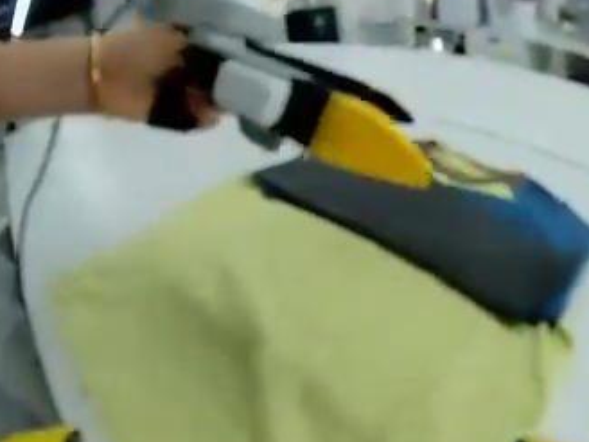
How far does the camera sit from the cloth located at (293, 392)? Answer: 7.6 inches
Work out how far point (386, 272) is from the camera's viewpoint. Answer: 10.6 inches
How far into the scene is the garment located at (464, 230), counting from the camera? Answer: 11.5 inches
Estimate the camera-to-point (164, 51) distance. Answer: 7.3 inches
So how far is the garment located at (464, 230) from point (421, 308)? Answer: 3.8 inches
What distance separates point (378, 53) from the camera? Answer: 43.6 inches
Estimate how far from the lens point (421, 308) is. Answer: 9.3 inches
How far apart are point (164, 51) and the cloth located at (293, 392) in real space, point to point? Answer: 8.0 inches
